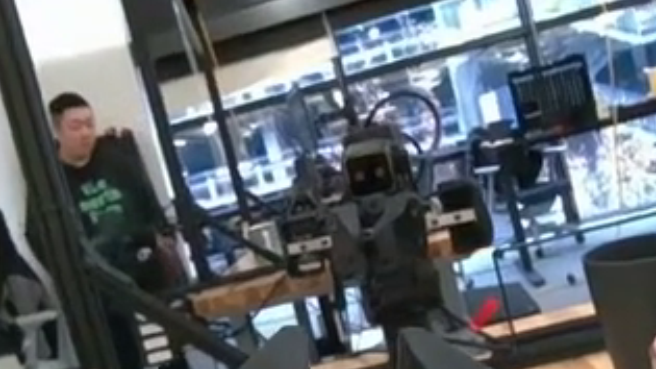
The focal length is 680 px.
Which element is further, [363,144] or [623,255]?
[363,144]

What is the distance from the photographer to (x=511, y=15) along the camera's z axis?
470.9cm

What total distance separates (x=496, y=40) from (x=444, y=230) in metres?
4.365

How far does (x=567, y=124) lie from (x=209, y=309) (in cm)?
338.9

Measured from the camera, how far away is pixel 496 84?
15.539 ft

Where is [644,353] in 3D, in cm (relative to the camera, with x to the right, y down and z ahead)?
(19.7, 10.5, 42.1)

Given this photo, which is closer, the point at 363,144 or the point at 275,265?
the point at 363,144

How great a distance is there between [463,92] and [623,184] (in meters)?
1.270

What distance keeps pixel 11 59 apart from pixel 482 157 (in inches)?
167.00

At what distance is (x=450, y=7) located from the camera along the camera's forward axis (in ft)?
15.530

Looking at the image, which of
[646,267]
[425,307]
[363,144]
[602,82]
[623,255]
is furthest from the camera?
[602,82]

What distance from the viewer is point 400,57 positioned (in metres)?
4.766

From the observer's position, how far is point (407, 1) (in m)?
4.750

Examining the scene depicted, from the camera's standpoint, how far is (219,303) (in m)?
1.806

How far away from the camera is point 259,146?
15.487ft

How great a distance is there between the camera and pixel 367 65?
4.778 metres

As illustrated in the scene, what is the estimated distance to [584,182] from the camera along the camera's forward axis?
4763 millimetres

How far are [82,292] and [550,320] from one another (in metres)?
0.590

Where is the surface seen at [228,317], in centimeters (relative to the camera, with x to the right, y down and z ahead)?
(-27.1, 36.1, 181.7)

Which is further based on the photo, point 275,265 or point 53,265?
point 275,265

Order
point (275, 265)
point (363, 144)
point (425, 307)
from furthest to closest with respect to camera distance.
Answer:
point (275, 265), point (425, 307), point (363, 144)

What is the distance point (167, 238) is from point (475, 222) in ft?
5.579

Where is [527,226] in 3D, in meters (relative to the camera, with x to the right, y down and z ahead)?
(1.416, 0.301, 4.881)
